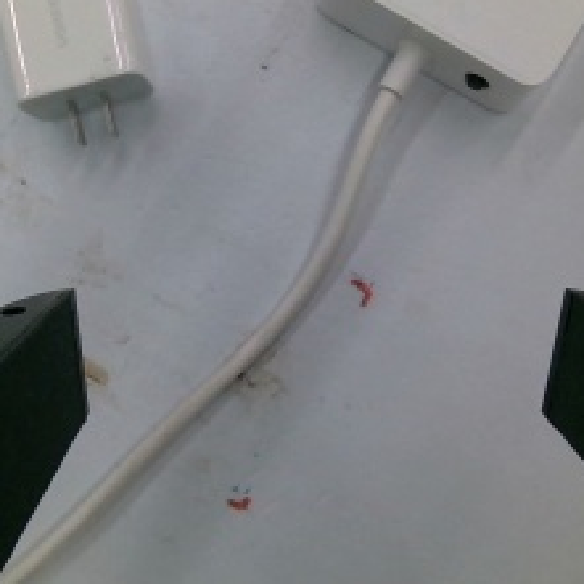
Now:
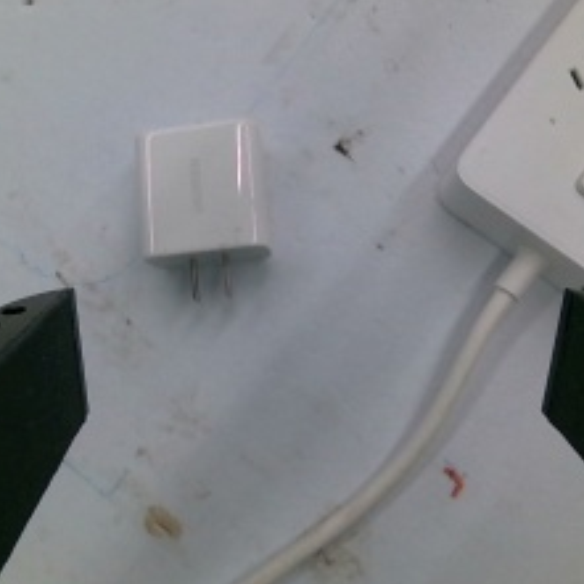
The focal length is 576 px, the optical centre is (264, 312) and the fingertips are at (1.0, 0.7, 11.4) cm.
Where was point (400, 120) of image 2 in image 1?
out of view
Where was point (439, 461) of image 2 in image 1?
[346, 274]
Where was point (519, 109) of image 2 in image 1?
out of view
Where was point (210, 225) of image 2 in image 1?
[77, 57]
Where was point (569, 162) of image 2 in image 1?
out of view
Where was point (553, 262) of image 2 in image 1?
[436, 54]
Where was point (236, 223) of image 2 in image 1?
[104, 51]
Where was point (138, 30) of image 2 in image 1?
out of view
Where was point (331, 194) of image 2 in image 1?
[208, 18]
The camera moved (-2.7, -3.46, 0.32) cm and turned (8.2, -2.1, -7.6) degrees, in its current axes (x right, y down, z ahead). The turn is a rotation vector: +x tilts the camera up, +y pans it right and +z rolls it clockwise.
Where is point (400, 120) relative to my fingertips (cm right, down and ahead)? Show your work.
Match in image 1: out of view, so can't triangulate
Depth ≈ 23.1 cm
Right of the camera = (x - centre x) × depth / focal length = (400 - 264) × 23.1 / 576 = 5.5 cm
Down from the camera = (y - centre y) × depth / focal length = (120 - 312) × 23.1 / 576 = -7.7 cm
Offset = (right, down, depth) - fingertips = (5.5, -7.7, 23.1) - (1.0, 0.7, 11.4) = (4.5, -8.4, 11.7) cm
Between the fingers? no
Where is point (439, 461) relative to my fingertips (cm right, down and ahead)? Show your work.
Match in image 1: (346, 274)
Lens distortion: small
Corrected for the turn = (346, 274) rotated by (-8.2, 2.1, 7.6) degrees = (367, 369)
Parallax in y = 369 - 461 = -92 px
Pixels from centre = 369 - 312 = 57 px
Depth = (focal length × move down - pixels from centre × move ahead) / parallax = (576 × (-3.46) - 57 × 0.32) / (-92) = (-1992.96 - 18.24) / (-92) = -2011.2 / (-92) = 21.9 cm
Right of the camera = (x - centre x) × depth / focal length = (439 - 264) × 21.9 / 576 = 6.7 cm
Down from the camera = (y - centre y) × depth / focal length = (461 - 312) × 21.9 / 576 = 5.7 cm
Offset = (right, down, depth) - fingertips = (6.7, 5.7, 21.9) - (1.0, 0.7, 11.4) = (5.7, 5.0, 10.5) cm
Between the fingers? no
